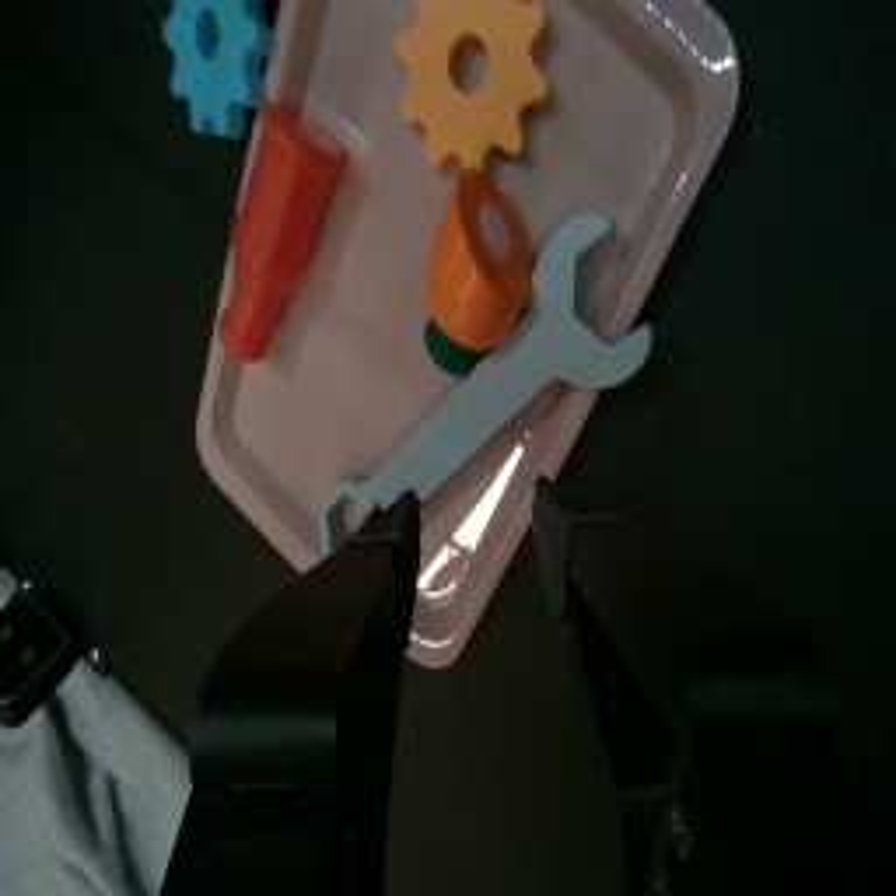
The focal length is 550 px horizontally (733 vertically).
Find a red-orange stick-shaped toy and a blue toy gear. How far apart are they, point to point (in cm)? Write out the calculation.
Red-orange stick-shaped toy: at (274, 229), depth ≈ 20.3 cm
Blue toy gear: at (218, 43), depth ≈ 20.5 cm
Gap across the image ≈ 5.7 cm
Depth gap = 20.5 - 20.3 = 0.2 cm
Total distance = √(gap across the image² + depth gap²) = √(5.7² + 0.2²) = 5.7 cm
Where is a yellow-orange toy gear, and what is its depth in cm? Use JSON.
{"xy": [474, 71], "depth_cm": 18.8}
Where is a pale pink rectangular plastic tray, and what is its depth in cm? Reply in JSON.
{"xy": [666, 106], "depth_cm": 17.5}
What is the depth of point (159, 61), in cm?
22.8
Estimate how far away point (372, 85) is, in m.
0.202
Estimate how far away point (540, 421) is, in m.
0.216
